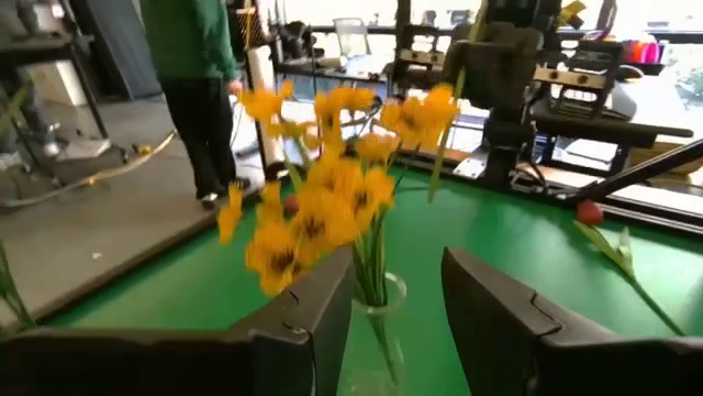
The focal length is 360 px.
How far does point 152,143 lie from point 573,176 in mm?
3486

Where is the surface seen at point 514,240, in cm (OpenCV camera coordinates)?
(25.1, 6.1, 55.8)

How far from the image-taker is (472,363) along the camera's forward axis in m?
0.082

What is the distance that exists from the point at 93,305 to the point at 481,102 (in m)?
0.512

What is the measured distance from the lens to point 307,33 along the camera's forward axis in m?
2.793

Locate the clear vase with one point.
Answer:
(379, 303)

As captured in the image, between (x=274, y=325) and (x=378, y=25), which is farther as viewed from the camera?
(x=378, y=25)

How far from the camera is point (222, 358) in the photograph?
0.036m

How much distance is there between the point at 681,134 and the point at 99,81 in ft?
17.024

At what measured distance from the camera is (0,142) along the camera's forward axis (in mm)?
2782

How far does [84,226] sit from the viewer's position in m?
2.176

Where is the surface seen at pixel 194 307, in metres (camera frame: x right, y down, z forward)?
(-0.201, 0.132, 0.444)

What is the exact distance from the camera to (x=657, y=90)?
1097 mm

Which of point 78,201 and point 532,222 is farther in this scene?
point 78,201

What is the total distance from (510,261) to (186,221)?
2122 millimetres

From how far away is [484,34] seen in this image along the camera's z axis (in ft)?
0.909

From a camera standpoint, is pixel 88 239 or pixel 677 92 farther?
pixel 88 239

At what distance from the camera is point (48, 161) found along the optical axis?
2776 millimetres
